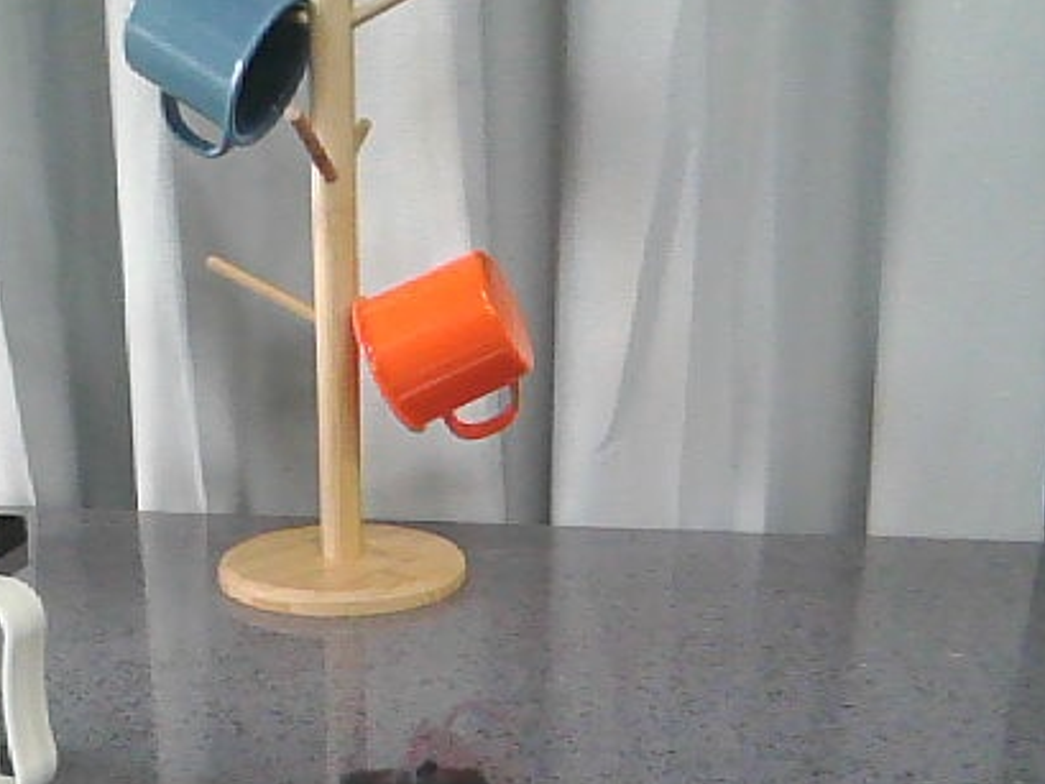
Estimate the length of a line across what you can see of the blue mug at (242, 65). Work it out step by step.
Real span ≈ 8.4 cm
Edge pixels: (131, 65), (305, 65)
Apparent span = 305 - 131 = 174 px
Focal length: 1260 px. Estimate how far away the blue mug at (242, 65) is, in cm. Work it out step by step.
Depth = focal length · real span / apparent span = 1260 · 8.4 / 174 = 60.8 cm
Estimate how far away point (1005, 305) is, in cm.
68.1
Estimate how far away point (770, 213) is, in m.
0.700
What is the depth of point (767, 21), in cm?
67.0
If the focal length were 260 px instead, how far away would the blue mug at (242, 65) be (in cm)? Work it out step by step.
Depth = focal length · real span / apparent span = 260 · 8.4 / 174 = 12.6 cm
